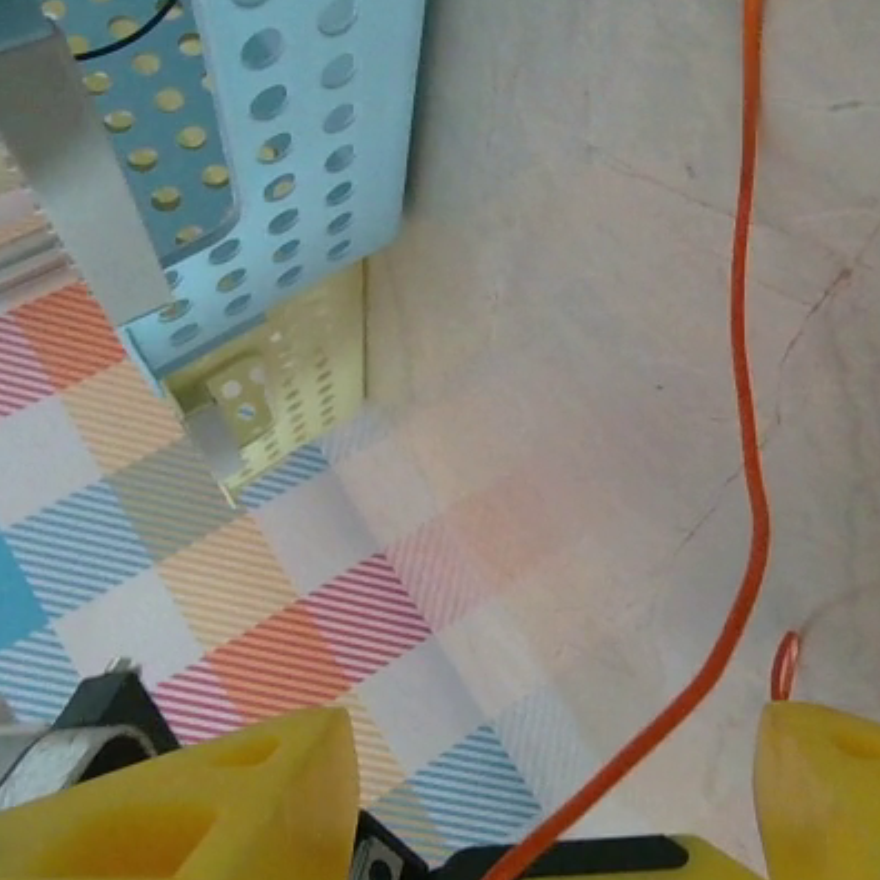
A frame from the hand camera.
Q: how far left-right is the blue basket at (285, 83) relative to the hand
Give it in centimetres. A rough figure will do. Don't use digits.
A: Five centimetres left.
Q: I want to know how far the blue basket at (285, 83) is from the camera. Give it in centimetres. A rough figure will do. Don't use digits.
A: Sixteen centimetres.
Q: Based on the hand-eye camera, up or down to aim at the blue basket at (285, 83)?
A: Up.
